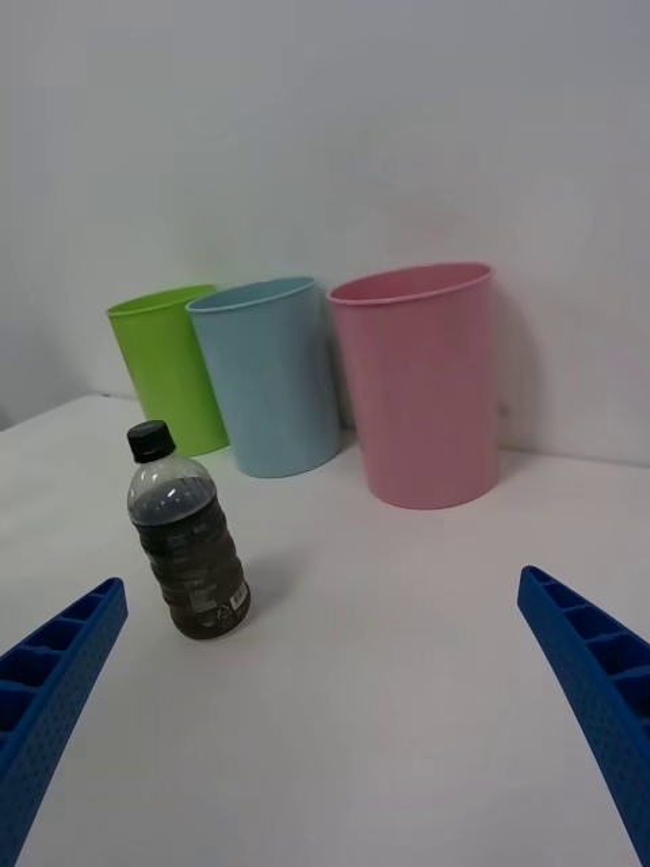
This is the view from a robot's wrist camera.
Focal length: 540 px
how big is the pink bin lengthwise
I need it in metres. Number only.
0.265
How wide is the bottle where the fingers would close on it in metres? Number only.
0.066
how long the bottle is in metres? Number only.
0.186
